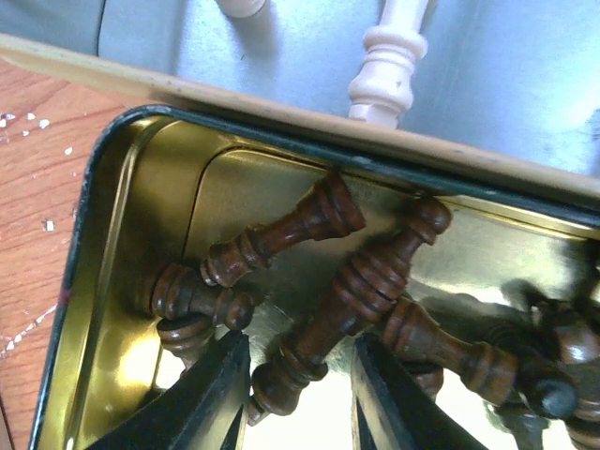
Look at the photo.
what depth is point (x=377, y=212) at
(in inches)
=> 4.3 inches
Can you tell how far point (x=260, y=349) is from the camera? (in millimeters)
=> 116 millimeters
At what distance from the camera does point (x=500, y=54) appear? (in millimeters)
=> 102 millimeters
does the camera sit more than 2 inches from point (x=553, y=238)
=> Yes
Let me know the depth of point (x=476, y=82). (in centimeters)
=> 10.3 centimeters
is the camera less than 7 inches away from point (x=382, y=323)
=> Yes
